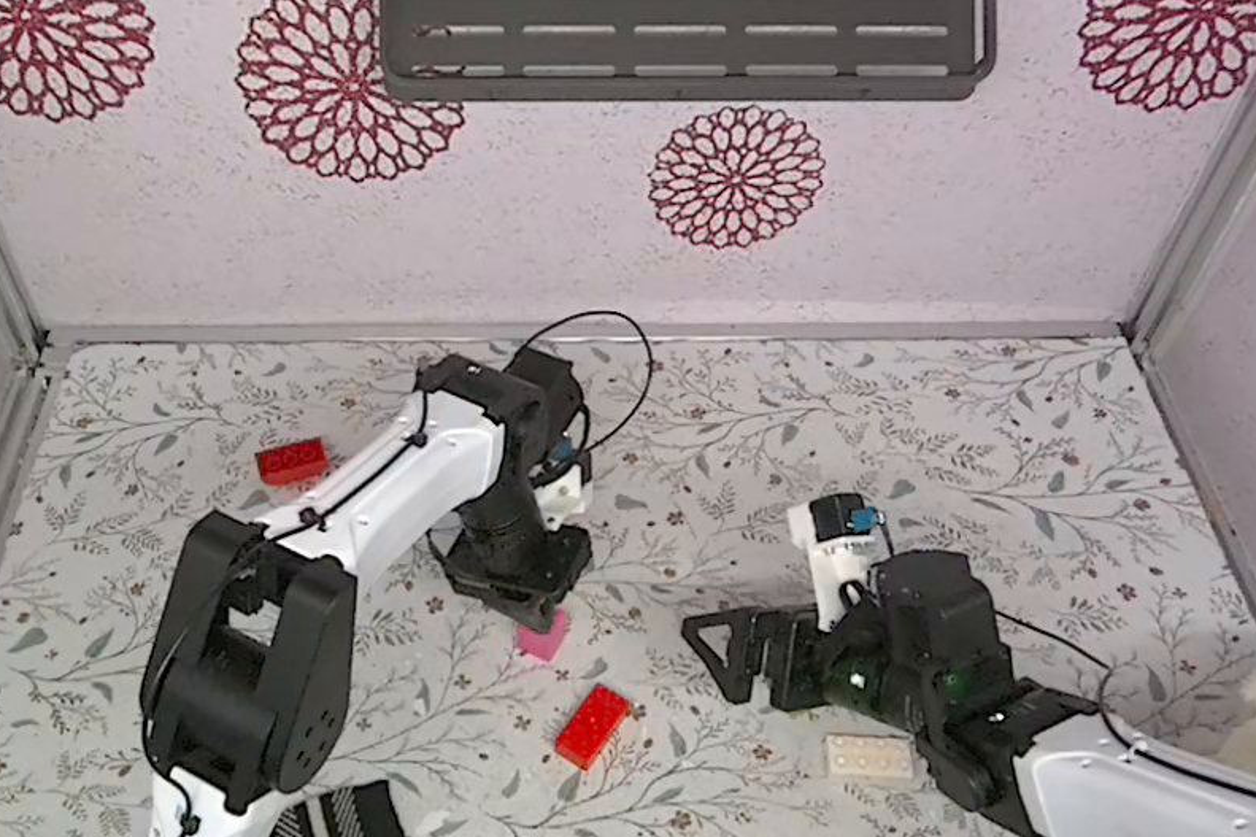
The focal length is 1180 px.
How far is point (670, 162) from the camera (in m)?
1.137
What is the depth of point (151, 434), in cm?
116.2
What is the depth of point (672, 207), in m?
1.182
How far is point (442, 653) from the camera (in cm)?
100.2
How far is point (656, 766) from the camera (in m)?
0.935
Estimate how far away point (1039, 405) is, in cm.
118.4
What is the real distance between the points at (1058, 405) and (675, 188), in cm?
44.1
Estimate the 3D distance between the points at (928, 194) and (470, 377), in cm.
62.0
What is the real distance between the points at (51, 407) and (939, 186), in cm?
91.4
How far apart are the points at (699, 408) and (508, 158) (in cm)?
30.9
